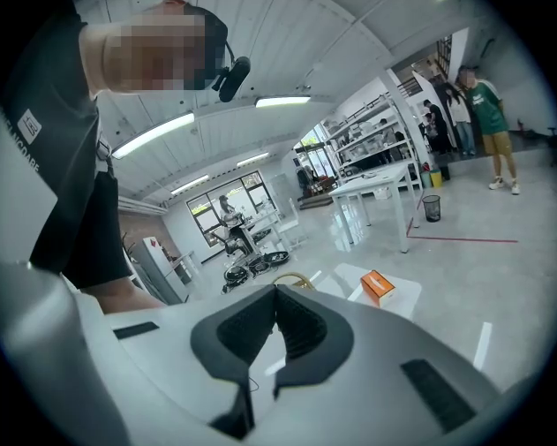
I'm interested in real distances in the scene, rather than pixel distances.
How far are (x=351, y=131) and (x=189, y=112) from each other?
3138 mm

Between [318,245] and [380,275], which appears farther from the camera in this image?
[318,245]

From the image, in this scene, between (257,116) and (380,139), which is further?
(257,116)

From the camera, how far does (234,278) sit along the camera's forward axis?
2.02 m

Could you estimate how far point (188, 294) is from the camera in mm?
2413

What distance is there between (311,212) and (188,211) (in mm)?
4417

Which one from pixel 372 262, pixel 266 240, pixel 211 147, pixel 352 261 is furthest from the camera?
pixel 266 240

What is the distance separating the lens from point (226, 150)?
3374 mm

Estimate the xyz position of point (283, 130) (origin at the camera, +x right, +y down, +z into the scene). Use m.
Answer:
(0.167, -2.917, 3.698)

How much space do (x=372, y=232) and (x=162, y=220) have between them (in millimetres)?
6087

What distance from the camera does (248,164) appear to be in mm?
4916

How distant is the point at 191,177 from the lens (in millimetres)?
3542

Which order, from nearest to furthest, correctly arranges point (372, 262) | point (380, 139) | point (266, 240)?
1. point (372, 262)
2. point (380, 139)
3. point (266, 240)

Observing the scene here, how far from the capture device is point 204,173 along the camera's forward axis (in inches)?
149.08

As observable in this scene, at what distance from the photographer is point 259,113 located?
7.828ft

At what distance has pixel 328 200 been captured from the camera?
447.1 centimetres

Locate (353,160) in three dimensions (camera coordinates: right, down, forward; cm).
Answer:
(179.1, -149.5, 276.9)

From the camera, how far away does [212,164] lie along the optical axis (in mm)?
3323

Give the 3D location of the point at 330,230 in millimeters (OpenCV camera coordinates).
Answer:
(984, 134, 2427)

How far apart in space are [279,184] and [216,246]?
11.318 ft

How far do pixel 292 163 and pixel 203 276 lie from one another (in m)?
5.32

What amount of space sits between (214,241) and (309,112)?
5.24 metres

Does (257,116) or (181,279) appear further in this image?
(181,279)
